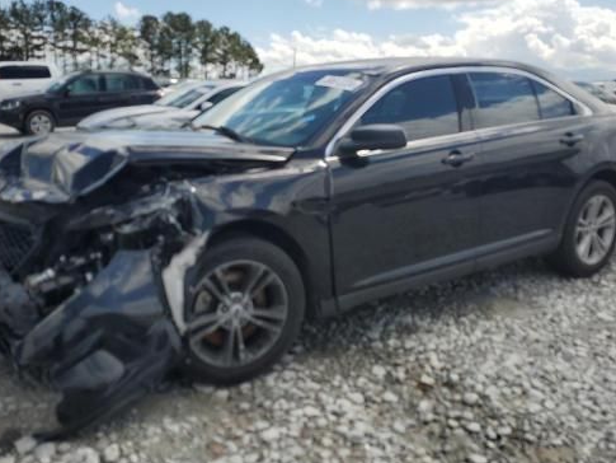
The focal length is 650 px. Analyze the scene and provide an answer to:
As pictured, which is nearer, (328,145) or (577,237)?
(328,145)

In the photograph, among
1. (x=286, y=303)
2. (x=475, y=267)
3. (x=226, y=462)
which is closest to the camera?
(x=226, y=462)

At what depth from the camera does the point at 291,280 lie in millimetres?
3362

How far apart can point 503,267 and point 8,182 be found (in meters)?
3.66

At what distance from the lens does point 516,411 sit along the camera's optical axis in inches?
123

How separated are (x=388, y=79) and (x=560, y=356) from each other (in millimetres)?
1903

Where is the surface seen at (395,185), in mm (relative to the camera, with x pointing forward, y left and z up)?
(3754, -507, 269)

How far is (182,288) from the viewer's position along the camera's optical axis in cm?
303

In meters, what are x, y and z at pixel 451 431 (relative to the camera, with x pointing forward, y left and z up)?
(2.98, -0.66, -0.91)

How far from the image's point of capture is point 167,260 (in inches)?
118

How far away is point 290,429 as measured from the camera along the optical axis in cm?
299

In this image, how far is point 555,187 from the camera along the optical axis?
4.60m

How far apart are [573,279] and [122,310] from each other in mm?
3544

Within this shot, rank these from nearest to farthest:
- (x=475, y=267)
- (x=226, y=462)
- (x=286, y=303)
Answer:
(x=226, y=462)
(x=286, y=303)
(x=475, y=267)

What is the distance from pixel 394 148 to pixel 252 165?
81 centimetres

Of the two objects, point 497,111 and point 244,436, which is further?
point 497,111

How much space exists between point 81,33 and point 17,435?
81180mm

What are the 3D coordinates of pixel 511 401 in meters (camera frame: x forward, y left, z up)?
(3.22, -1.00, -0.84)

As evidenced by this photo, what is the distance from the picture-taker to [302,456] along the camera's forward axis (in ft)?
9.18

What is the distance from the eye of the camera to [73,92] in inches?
638

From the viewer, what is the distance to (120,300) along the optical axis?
2843 millimetres

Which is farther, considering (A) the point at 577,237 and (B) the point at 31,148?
(A) the point at 577,237

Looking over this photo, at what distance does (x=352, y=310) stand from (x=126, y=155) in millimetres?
1944
